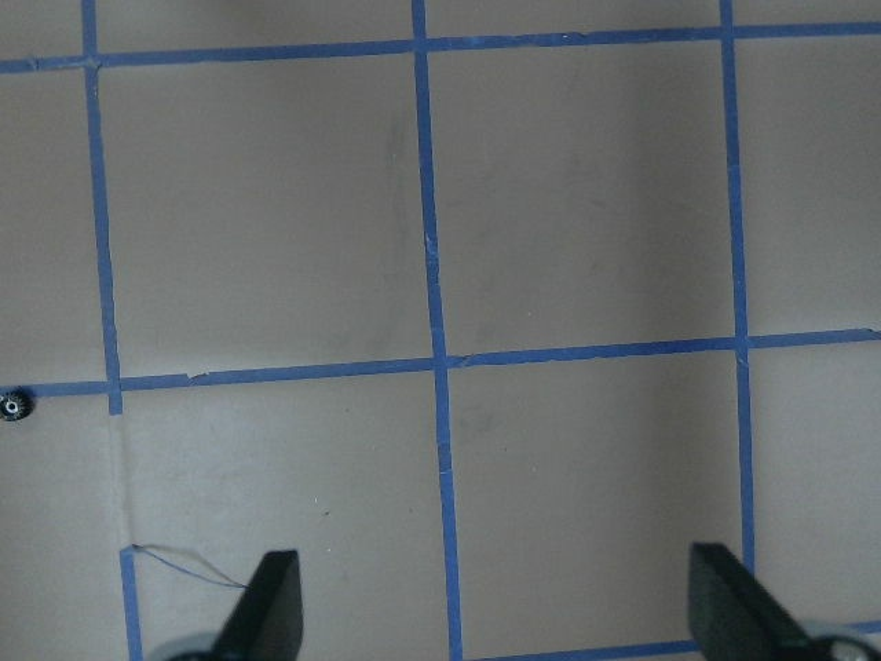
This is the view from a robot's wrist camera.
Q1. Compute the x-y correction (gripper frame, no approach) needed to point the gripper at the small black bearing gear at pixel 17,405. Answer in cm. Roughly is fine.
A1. left by 33, down by 3

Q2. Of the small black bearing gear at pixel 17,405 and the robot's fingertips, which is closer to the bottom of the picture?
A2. the robot's fingertips

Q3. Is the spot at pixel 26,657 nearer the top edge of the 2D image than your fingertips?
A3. no

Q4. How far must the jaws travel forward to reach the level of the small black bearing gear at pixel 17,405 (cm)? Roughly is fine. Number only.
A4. 31

